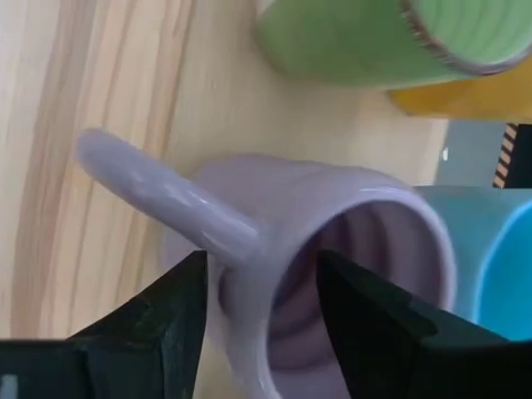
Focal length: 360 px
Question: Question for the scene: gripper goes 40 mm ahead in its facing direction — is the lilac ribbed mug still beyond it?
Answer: nope

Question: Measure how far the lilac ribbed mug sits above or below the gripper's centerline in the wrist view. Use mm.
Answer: up: 16 mm

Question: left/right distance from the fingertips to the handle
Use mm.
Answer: left: 28 mm

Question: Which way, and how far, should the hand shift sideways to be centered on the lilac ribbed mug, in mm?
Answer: left: 2 mm

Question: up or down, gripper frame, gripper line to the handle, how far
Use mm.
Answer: up: 21 mm

